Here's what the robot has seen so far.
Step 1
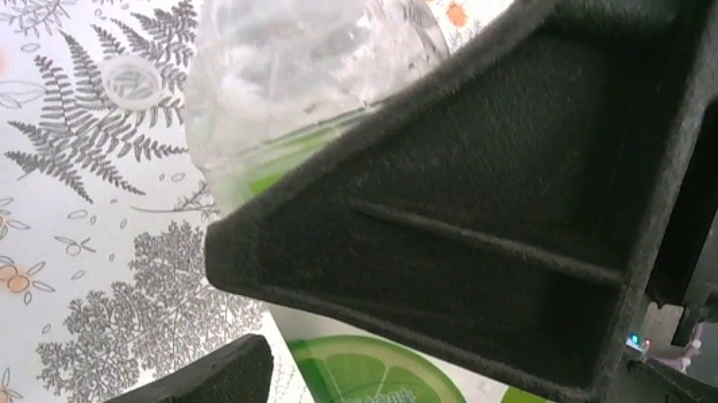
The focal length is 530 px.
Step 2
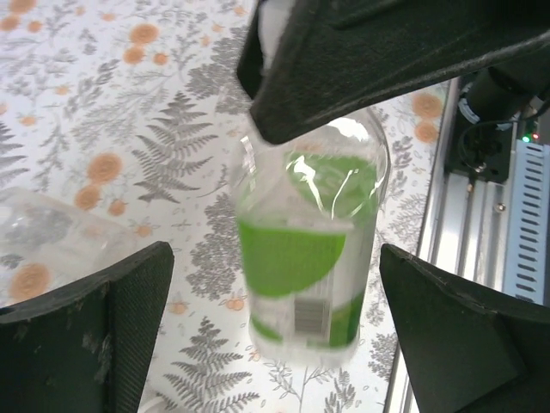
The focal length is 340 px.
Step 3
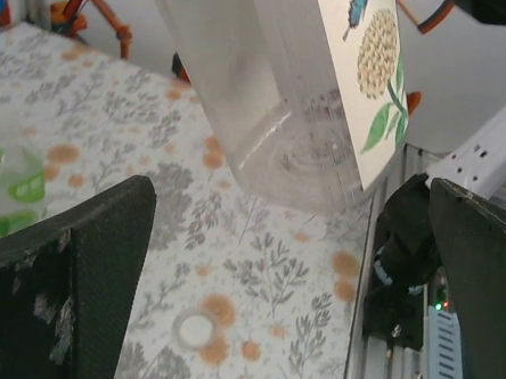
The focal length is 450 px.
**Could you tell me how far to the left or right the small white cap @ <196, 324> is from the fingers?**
Left by 0.10 m.

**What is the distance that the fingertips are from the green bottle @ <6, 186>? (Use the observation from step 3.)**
0.38 m.

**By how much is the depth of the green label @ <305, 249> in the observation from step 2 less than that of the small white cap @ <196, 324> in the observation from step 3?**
0.34 m.

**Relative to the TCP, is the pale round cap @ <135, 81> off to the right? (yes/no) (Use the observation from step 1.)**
No.

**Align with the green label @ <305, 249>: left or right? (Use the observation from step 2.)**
Right.

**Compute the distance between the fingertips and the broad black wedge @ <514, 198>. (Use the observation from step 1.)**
0.07 m.

